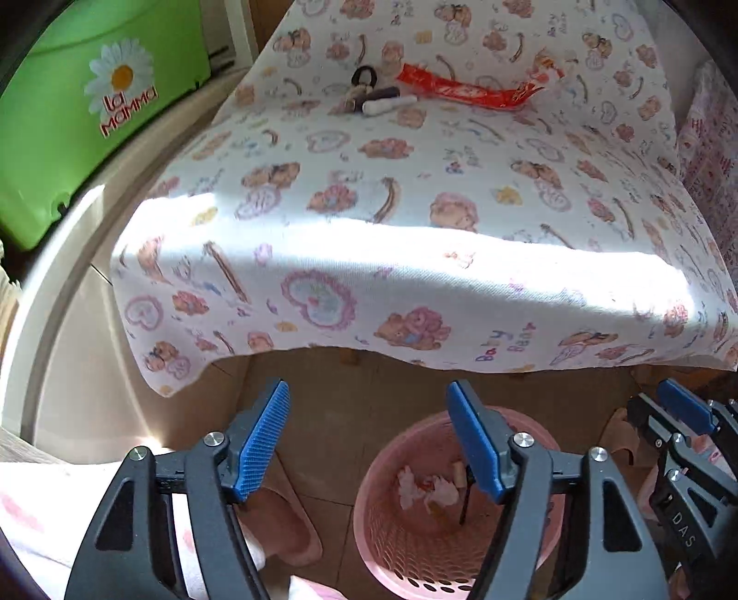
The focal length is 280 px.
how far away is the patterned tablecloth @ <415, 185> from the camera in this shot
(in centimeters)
~13.6 centimeters.
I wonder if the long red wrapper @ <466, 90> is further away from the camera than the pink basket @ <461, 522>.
No.
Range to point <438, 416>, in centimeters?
~27.2 centimeters.
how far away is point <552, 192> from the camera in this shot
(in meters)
~0.135 meters.
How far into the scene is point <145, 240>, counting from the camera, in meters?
~0.131 meters.
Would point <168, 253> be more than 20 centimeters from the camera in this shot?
No.
